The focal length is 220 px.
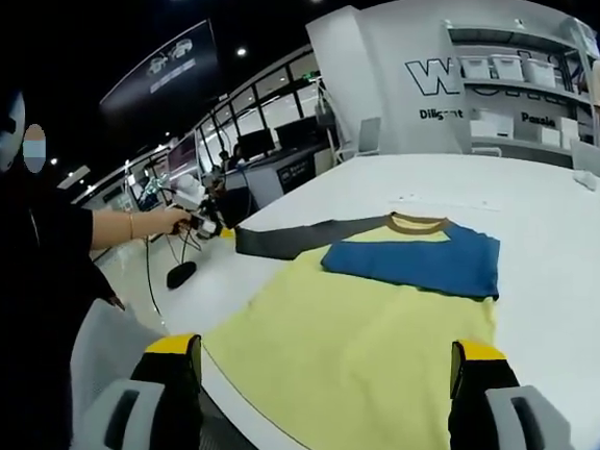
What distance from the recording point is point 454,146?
194.4cm

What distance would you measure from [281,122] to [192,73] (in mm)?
2153

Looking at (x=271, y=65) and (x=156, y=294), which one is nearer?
(x=156, y=294)

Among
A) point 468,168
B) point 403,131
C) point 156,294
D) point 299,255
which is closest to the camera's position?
point 299,255

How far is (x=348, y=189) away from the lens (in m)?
0.728

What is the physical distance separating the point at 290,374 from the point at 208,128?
6.415m

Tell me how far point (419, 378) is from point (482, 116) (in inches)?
91.25

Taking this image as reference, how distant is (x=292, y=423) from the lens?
0.152 meters

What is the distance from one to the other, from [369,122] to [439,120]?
85.1cm

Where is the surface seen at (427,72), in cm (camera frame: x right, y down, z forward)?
(137.0, -178.3, 173.3)

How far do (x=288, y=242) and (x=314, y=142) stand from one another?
254.8cm

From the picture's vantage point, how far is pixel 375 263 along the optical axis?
1.104 feet

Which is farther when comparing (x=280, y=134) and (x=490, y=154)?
(x=280, y=134)

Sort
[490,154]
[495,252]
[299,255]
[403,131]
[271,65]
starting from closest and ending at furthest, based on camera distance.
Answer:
[495,252] → [299,255] → [490,154] → [403,131] → [271,65]

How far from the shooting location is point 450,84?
1636mm

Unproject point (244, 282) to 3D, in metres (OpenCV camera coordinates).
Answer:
(-0.111, 0.112, 0.413)

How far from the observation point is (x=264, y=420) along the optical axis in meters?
0.162

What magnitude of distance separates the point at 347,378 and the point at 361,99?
2.670 m

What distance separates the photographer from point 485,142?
128.6 centimetres

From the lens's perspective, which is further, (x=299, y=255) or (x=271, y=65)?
(x=271, y=65)

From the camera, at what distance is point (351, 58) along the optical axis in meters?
2.008

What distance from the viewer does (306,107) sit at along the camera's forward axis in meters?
3.478

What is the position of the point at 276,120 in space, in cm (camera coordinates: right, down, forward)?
(-49.5, -207.6, 400.3)
